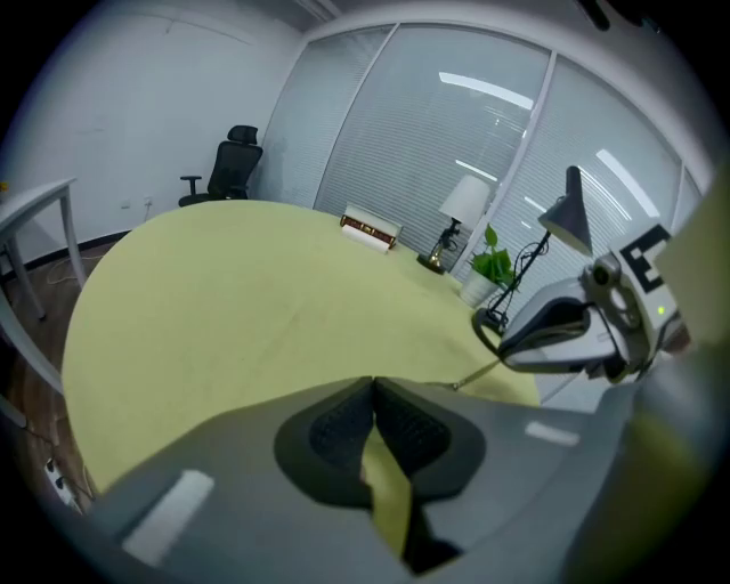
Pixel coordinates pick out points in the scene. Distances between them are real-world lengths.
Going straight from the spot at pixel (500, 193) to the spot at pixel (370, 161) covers 75 centimeters.
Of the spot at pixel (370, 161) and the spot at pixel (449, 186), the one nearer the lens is the spot at pixel (449, 186).
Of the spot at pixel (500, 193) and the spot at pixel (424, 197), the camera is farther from the spot at pixel (424, 197).
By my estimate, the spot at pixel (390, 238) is 60 centimeters from the camera.
